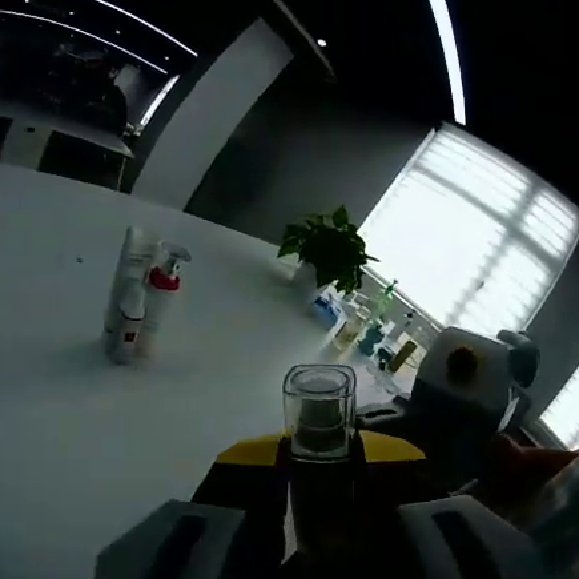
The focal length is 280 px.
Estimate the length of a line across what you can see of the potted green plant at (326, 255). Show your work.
True size ≈ 35.2 cm
Edges: (304, 220), (348, 291)
Size in pixels = √((348 − 304)² + (291 − 220)²) = 84 px
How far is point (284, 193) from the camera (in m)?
2.852
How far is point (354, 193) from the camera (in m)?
2.546
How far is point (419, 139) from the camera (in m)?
2.267
